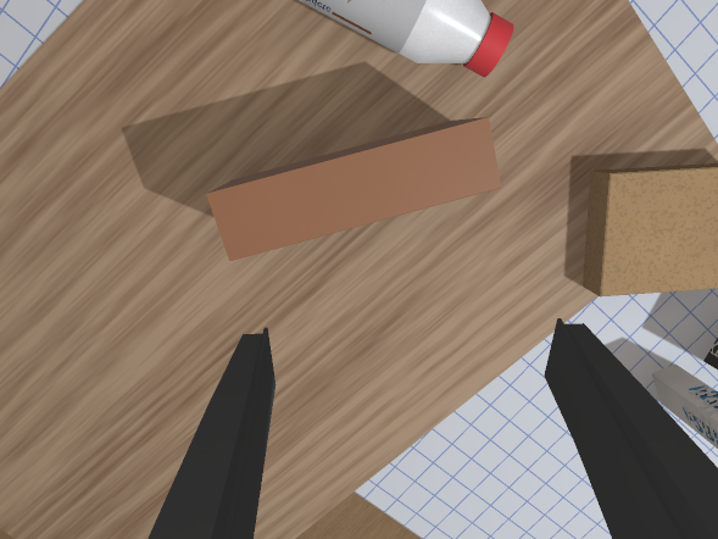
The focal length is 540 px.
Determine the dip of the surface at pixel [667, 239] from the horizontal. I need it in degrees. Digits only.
0
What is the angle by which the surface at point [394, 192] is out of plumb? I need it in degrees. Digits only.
90
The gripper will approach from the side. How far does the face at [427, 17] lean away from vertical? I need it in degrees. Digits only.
71
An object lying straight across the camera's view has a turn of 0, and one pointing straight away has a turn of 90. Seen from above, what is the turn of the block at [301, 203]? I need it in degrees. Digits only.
15
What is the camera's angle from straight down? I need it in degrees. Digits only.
15
